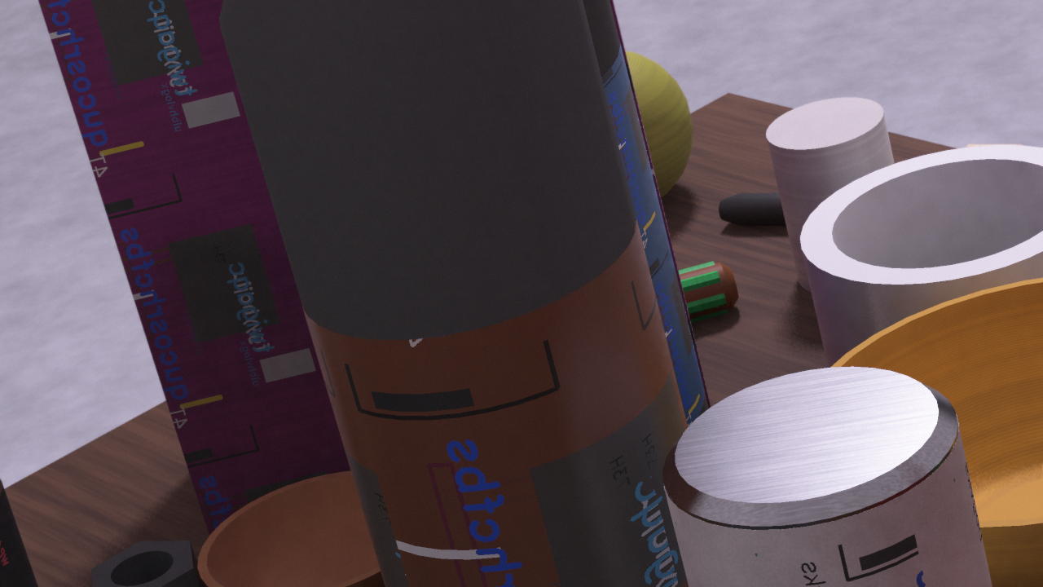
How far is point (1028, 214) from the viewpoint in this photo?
43.02 inches

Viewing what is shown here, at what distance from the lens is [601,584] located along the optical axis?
84.8 cm

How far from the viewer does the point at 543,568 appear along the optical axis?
0.84 m

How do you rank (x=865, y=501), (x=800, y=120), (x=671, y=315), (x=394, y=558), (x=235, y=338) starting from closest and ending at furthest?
1. (x=865, y=501)
2. (x=394, y=558)
3. (x=671, y=315)
4. (x=235, y=338)
5. (x=800, y=120)

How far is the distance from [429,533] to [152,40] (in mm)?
235

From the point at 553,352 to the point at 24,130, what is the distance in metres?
3.29

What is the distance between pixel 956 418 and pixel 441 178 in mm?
140

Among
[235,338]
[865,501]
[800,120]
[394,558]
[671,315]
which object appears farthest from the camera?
[800,120]

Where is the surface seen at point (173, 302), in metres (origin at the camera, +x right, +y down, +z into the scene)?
(-0.109, 0.003, 1.051)

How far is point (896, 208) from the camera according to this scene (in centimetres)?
109.9

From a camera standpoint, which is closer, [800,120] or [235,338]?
[235,338]

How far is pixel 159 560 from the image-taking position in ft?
3.46

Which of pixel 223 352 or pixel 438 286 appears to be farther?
pixel 223 352

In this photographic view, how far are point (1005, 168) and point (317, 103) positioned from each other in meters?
0.36

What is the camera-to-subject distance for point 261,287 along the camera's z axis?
1.05 meters

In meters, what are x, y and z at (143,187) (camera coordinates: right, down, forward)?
(-0.117, -0.033, 1.035)

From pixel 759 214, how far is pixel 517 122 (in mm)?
406

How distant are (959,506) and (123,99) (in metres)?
0.33

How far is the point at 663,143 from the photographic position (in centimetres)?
121.2

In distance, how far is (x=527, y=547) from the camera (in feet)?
2.75

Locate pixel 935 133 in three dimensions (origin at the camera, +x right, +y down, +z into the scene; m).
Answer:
(0.421, -0.163, 3.401)

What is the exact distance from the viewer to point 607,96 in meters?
0.94

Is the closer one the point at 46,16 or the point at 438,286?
the point at 438,286
